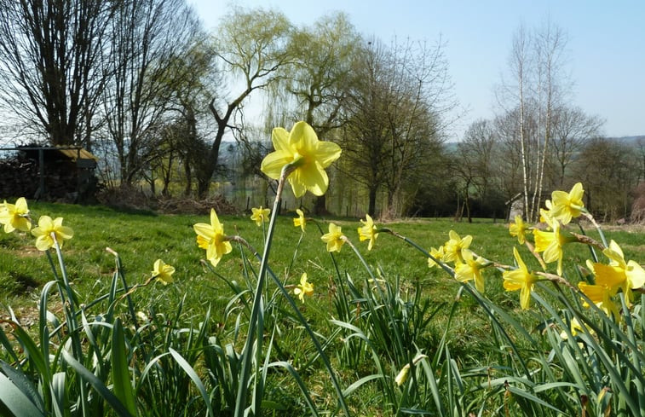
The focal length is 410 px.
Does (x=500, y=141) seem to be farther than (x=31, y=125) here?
Yes

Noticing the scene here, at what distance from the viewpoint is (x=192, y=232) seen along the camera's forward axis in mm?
6520

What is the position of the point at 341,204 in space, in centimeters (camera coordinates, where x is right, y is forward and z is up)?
(105, 2283, 24)

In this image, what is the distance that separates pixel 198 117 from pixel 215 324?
16.3 metres

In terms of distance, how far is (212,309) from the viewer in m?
2.61

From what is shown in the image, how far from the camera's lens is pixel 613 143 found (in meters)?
24.6

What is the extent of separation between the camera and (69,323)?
1.08 meters

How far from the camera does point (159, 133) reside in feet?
52.0

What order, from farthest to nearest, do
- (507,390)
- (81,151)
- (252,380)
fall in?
(81,151) > (252,380) > (507,390)

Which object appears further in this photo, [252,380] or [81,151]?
[81,151]

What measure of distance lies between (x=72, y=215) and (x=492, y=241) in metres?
7.50

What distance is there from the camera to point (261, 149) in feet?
61.9

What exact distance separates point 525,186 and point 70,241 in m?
15.4

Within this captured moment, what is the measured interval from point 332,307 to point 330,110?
17941 mm

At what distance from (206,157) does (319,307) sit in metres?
15.6

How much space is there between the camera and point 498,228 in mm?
11070

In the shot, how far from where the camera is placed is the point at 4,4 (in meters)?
12.3

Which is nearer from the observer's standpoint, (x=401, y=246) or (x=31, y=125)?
(x=401, y=246)

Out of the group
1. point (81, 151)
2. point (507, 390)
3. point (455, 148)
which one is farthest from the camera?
point (455, 148)

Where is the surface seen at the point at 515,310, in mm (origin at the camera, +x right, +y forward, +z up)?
(1264, 2660, -668)

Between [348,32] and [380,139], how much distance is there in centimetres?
611

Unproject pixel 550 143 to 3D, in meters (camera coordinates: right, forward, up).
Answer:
(12.81, 22.83, 3.63)

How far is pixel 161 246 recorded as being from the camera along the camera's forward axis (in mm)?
5129
